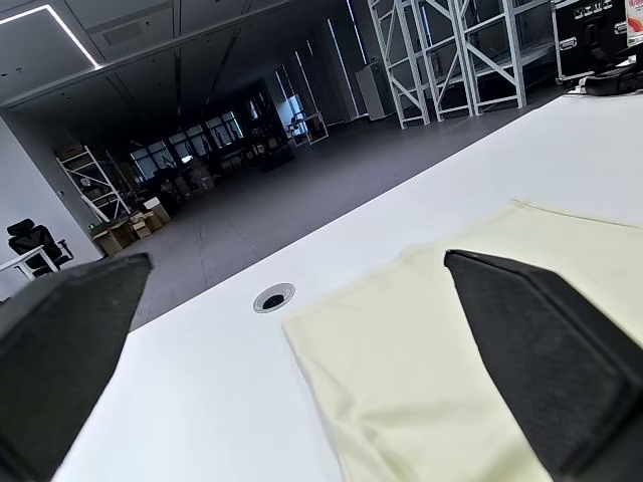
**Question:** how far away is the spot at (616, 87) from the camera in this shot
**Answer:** 54.0cm.

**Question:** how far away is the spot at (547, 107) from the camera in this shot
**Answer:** 62.5cm.

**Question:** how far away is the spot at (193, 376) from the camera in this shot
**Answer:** 30.6cm.

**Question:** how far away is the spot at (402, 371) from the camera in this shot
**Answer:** 22.8cm.

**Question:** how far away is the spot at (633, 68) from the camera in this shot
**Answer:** 52.9cm.

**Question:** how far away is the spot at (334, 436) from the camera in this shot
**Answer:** 20.5cm.

